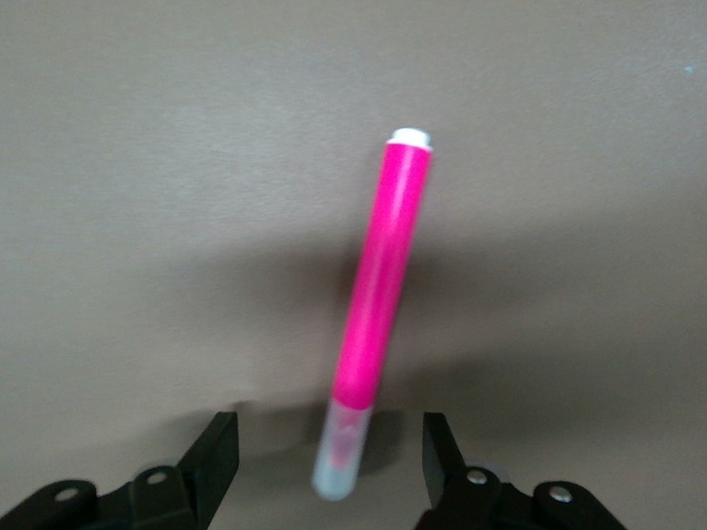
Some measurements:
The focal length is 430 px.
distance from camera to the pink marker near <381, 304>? 13.8 centimeters.
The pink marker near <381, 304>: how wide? 1.5 centimeters.
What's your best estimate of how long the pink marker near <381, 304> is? 13.0 centimeters.
